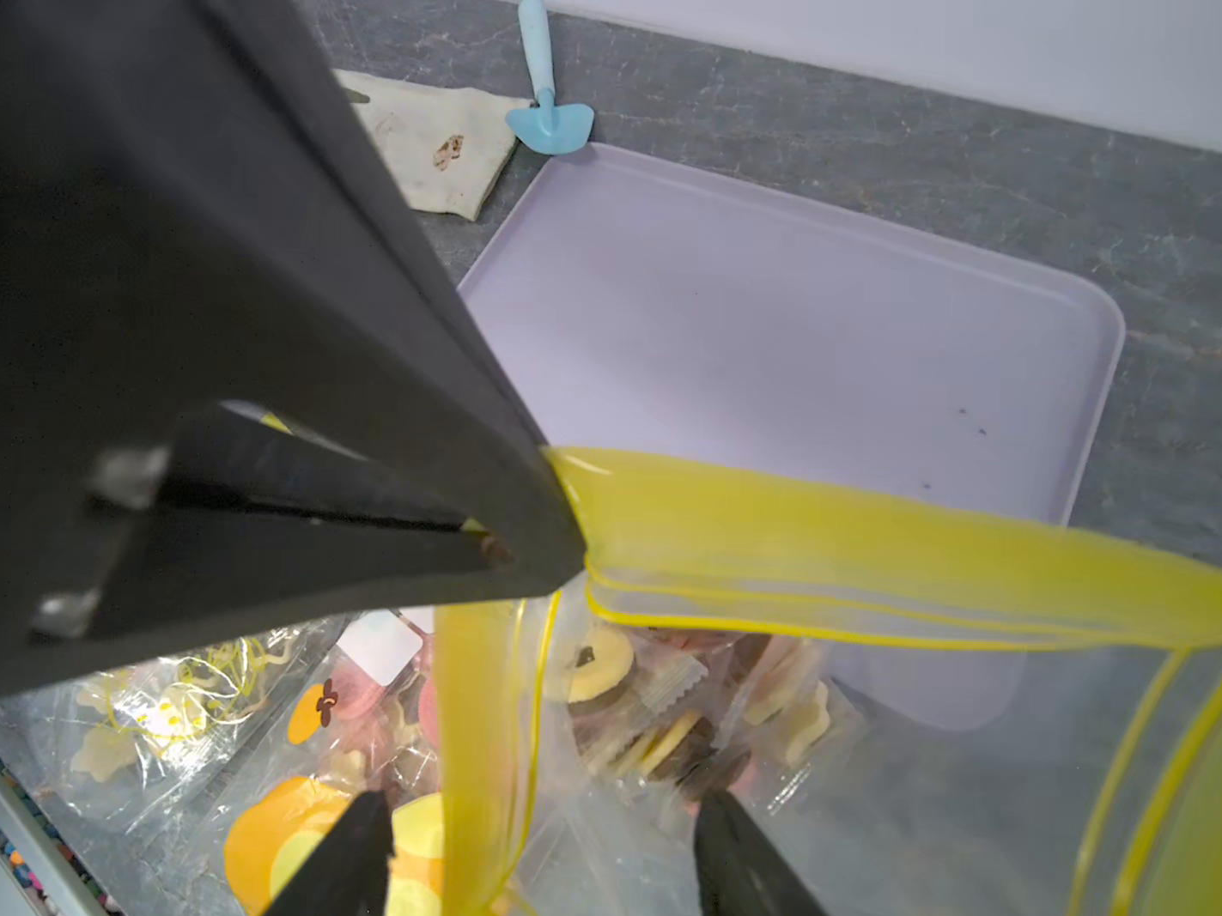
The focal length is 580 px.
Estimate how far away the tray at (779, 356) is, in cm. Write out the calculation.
Actual size ≈ 39.1 cm
Opposite edges: (473, 266), (1094, 429)
Size in pixels = sqrt((1094 - 473)^2 + (429 - 266)^2) = 642 px
Depth = focal length * actual size / size in pixels = 580 * 39.1 / 642 = 35.3 cm
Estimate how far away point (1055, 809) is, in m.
0.26
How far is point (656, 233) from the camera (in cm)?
41.6
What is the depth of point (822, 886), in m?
0.26
